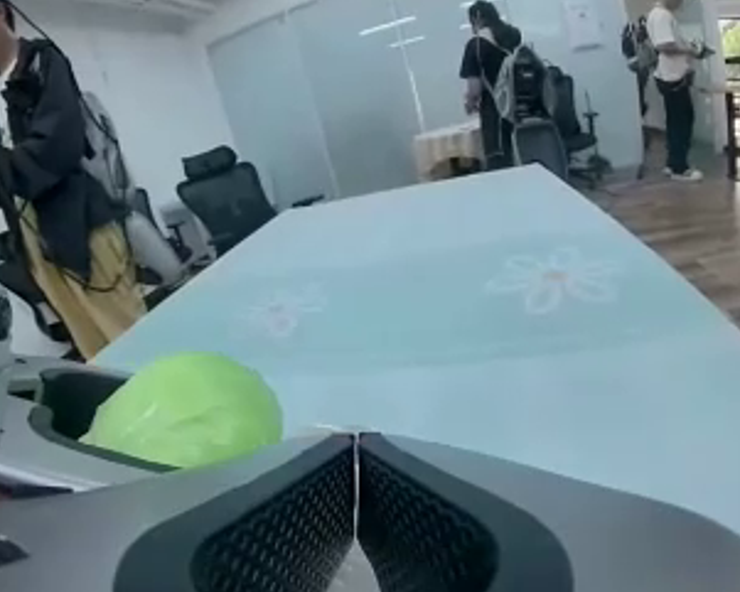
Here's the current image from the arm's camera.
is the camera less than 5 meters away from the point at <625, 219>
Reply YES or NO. YES
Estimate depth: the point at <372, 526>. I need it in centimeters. The point at <372, 526> lies at roughly 10 centimeters from the camera.
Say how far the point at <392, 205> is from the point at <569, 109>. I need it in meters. The direct distance between the point at <392, 205> and the point at <569, 109> works out to 2.68 meters.
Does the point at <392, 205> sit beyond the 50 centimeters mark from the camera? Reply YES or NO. YES
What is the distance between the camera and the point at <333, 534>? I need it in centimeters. In camera coordinates, the point at <333, 534> has a depth of 9 centimeters.
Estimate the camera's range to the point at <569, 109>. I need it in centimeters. The distance between the lens and the point at <569, 109> is 259 centimeters.
